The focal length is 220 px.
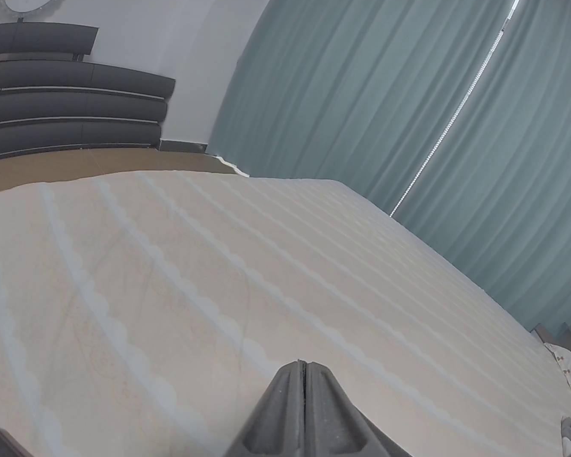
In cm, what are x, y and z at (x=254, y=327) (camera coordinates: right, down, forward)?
(-3.1, 9.3, 19.6)

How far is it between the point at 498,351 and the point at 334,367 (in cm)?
53.5

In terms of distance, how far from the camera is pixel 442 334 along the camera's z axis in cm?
31.4

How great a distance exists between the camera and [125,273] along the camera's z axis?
7.17 inches

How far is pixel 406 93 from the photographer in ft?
3.657

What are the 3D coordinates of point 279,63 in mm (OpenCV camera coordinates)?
(-71, -1271, 1513)

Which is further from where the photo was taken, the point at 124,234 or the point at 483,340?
the point at 483,340

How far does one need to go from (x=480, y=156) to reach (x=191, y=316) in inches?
57.91

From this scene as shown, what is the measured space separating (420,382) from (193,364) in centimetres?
26.0

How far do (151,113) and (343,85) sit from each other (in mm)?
1345

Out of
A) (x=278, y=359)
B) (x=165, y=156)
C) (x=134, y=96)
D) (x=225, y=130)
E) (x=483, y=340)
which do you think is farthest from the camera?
(x=225, y=130)

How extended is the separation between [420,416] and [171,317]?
0.272 m

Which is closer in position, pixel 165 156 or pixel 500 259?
pixel 500 259

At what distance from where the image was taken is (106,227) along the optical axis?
0.707 feet

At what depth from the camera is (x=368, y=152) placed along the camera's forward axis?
4.316 ft

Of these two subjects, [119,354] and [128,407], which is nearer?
[128,407]

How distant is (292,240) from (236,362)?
0.787 feet

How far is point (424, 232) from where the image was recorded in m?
1.181

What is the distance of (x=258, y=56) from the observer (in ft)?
5.170

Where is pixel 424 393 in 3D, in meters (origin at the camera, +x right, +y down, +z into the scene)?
(0.165, 0.195, 0.190)

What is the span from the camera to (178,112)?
5.217 feet

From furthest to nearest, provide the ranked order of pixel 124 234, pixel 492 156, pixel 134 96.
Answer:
pixel 134 96 → pixel 492 156 → pixel 124 234

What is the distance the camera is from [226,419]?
116mm
